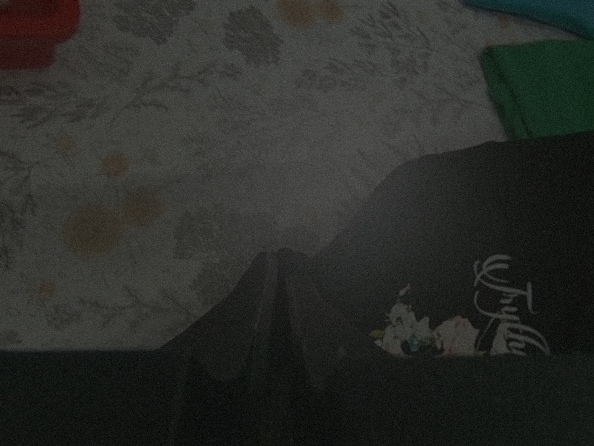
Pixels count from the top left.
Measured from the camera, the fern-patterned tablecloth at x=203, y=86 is 42.9 centimeters away.
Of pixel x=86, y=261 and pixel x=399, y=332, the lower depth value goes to pixel x=86, y=261.
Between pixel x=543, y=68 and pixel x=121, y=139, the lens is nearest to pixel x=121, y=139.
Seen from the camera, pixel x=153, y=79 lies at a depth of 41.1 centimeters.
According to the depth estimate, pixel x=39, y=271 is 34.5 centimeters from the camera.
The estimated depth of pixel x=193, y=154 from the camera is 41.2 centimeters.
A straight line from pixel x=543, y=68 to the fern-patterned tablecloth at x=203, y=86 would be 41.3 centimeters long.
